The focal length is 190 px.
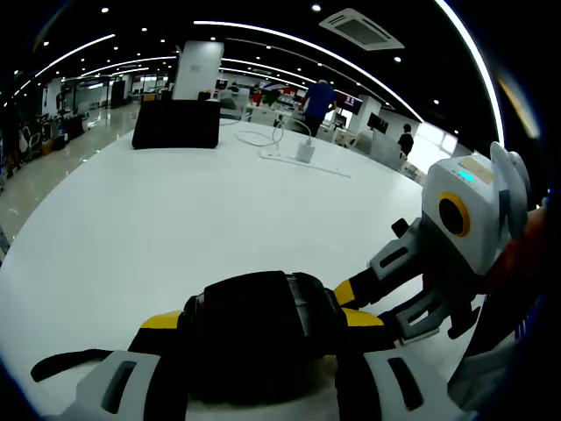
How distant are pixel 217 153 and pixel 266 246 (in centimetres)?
30.2

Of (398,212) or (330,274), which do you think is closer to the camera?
(330,274)

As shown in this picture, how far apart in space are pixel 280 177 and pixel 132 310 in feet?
1.147

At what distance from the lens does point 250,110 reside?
2917mm

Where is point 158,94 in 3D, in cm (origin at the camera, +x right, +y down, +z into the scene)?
(-330.9, -378.4, 383.3)

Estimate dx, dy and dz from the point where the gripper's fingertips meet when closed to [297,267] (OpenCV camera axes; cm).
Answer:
(2.7, -0.8, 8.5)

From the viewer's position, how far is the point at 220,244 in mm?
200

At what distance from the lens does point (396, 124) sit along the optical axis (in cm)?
482.7

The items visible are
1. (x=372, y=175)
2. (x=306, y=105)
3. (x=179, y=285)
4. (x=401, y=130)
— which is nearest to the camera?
(x=179, y=285)

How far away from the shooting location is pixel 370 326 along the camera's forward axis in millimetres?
76

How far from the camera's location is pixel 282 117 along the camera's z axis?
3.106m

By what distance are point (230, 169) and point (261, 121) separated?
315.5cm

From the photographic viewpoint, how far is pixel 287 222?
264 millimetres

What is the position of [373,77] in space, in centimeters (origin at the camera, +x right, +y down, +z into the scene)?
(265.2, -368.1, 312.9)

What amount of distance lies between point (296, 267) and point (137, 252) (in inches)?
6.82

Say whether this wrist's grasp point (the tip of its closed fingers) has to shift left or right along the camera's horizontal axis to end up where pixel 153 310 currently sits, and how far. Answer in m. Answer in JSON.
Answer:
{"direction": "left", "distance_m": 0.099}

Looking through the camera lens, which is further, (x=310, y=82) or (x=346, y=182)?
(x=310, y=82)

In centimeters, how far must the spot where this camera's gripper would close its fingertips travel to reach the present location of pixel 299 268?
9.0

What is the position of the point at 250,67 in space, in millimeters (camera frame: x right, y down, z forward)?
(-644, -5052, 4576)

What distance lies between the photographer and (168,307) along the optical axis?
127 millimetres

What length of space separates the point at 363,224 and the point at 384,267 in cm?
21.6

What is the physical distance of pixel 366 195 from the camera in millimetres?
467

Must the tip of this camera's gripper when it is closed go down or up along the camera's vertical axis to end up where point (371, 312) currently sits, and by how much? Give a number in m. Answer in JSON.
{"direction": "down", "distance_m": 0.043}

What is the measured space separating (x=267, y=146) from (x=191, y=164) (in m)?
0.297

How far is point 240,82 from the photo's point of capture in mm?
4864

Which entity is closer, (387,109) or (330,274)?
(330,274)

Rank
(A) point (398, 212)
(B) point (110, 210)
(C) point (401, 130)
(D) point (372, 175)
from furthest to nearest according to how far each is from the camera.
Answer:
1. (C) point (401, 130)
2. (D) point (372, 175)
3. (A) point (398, 212)
4. (B) point (110, 210)
